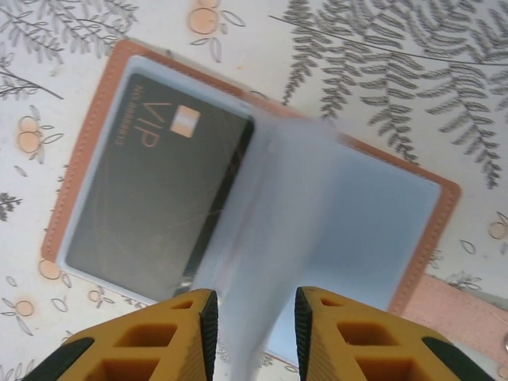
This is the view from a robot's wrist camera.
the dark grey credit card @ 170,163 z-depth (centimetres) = 13
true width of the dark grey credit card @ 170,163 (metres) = 0.06
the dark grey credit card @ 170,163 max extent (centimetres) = 9
